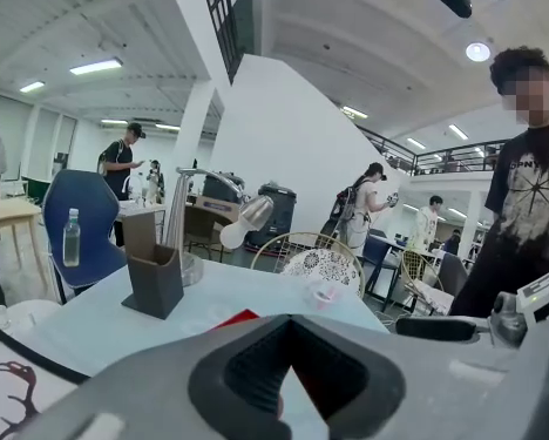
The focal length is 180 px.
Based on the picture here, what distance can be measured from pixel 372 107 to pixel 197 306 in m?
7.38

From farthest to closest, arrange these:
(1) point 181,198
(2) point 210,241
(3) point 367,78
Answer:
(3) point 367,78 > (2) point 210,241 > (1) point 181,198

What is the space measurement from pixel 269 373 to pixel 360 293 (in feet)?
2.59

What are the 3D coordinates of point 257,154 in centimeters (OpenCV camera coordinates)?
(-30.2, -114.4, 298.5)

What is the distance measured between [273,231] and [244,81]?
2.83 m

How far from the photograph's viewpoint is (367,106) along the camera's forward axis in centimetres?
525.1

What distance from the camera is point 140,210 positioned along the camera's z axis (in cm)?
151.5

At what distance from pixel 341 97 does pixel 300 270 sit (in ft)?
22.72

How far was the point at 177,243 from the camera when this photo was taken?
14.76 inches

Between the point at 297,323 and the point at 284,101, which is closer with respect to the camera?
the point at 297,323

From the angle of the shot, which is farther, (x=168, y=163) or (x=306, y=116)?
(x=168, y=163)

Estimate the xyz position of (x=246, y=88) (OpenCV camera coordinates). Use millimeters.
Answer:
(-536, -2427, 2855)

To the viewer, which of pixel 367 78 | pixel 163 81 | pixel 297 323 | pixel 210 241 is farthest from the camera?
pixel 367 78

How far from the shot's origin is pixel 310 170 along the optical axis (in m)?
3.07

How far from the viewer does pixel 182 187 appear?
1.188 feet

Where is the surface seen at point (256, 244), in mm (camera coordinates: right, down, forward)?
(-270, 363, 2587)

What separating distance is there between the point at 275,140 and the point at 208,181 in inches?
55.12

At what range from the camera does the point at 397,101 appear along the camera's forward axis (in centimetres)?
442.8

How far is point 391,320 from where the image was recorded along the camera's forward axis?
1382mm

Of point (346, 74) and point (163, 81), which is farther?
point (346, 74)

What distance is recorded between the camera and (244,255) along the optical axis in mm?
2432

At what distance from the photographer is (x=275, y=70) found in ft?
9.26

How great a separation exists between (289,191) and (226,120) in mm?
1791
